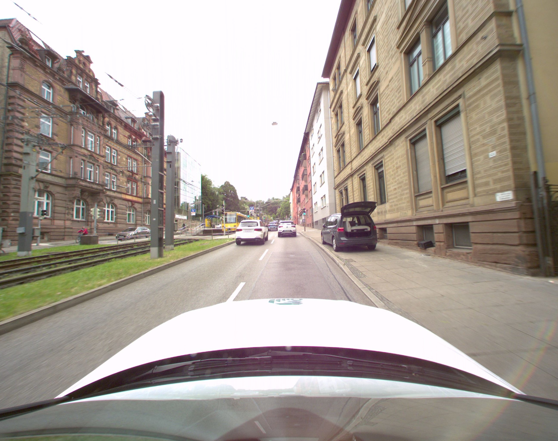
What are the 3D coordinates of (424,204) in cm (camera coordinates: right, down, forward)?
(519, -52, 763)

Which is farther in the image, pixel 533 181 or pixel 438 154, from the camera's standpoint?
pixel 438 154

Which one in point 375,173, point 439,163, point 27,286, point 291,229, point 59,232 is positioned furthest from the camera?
point 59,232

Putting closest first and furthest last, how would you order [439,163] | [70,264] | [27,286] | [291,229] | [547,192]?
[547,192] < [27,286] < [439,163] < [70,264] < [291,229]

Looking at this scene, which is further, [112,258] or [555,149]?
[112,258]

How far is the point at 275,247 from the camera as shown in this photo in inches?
472

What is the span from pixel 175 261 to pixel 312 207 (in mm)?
27292

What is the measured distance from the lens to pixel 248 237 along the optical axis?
12492 mm

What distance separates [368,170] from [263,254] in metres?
7.71

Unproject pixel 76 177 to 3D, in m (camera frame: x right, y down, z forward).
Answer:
(-22.89, -4.59, 23.16)

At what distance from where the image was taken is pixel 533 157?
15.4 feet

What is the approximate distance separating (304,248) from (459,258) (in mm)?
6708

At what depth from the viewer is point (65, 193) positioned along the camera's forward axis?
74.9 feet

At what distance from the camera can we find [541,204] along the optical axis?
443 cm

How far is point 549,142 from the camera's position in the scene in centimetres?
478

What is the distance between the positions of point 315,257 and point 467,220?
5006 millimetres

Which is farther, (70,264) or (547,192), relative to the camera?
(70,264)

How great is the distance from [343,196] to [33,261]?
18.5 meters

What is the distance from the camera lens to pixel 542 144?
4.80 metres

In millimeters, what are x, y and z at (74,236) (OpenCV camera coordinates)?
(-23656, 1962, 23657)

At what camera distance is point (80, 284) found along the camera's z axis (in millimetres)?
4703

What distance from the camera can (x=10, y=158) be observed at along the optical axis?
18.5 meters

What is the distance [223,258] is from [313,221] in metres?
24.4
